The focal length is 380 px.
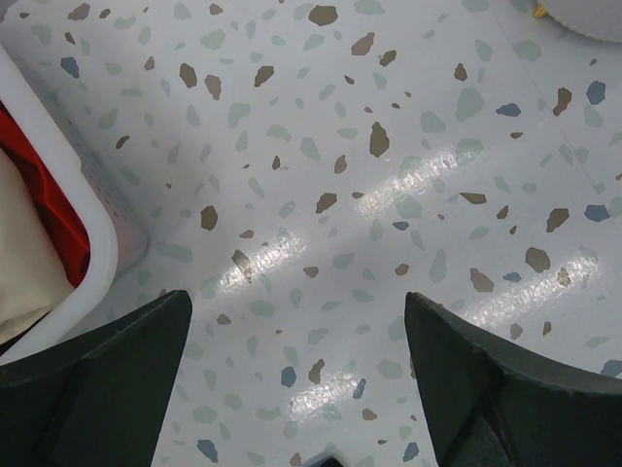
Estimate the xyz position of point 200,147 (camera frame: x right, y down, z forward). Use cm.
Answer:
(-9.0, -6.9, 29.3)

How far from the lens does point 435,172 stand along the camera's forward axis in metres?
0.269

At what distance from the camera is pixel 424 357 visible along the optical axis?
0.123m

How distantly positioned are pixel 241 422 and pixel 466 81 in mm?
303

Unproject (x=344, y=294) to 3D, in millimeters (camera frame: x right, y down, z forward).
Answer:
(20, 42, 279)

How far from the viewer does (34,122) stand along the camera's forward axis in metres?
0.195

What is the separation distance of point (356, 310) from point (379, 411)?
2.98 inches

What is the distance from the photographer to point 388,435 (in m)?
0.276

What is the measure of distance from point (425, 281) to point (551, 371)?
7.82 inches

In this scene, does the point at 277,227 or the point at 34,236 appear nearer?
the point at 34,236

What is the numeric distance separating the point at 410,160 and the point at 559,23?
13.5 cm

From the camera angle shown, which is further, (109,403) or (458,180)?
(458,180)

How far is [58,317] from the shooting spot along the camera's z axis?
0.639 ft

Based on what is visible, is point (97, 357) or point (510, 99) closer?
point (97, 357)

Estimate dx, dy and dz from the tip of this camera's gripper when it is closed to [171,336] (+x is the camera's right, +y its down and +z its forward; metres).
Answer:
(-0.041, 0.009, -0.021)

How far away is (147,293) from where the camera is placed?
301 millimetres

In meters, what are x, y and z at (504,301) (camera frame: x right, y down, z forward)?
(0.132, 0.045, 0.264)

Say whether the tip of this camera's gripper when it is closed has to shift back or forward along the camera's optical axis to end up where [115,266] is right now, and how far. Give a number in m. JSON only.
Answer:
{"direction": "forward", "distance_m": 0.045}

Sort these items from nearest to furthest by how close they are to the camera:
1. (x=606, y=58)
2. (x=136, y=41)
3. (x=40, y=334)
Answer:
(x=40, y=334)
(x=606, y=58)
(x=136, y=41)

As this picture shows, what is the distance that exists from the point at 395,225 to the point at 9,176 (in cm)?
23.3

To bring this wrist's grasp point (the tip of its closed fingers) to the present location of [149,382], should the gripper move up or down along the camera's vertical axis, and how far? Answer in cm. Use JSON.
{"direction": "down", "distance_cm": 1.8}

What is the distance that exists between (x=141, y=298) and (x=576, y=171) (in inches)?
13.19

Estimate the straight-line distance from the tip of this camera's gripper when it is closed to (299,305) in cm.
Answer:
13.9

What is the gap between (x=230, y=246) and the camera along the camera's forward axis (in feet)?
0.954

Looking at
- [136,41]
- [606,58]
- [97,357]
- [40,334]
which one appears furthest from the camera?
[136,41]

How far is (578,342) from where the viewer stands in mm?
258

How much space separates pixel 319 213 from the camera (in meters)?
0.281
